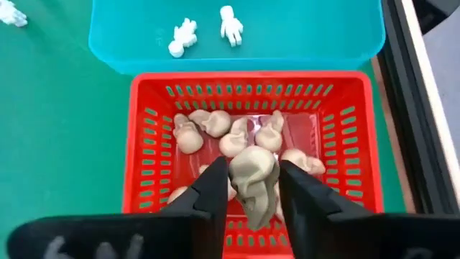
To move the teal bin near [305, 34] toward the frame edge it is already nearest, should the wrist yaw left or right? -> left
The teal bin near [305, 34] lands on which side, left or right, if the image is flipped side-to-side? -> left
